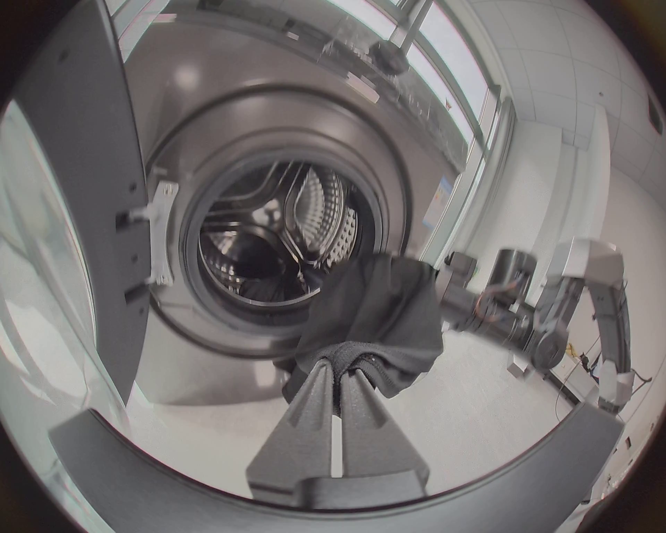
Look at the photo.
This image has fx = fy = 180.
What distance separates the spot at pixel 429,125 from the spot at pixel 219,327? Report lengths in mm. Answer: 484 millimetres.
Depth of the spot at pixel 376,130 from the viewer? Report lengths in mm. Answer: 212 millimetres.
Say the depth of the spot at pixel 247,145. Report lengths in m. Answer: 0.162 metres.
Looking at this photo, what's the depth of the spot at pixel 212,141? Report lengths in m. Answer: 0.144 metres.
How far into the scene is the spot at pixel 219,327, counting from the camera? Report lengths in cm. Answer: 25.7 centimetres.
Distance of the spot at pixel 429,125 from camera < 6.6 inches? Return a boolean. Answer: False
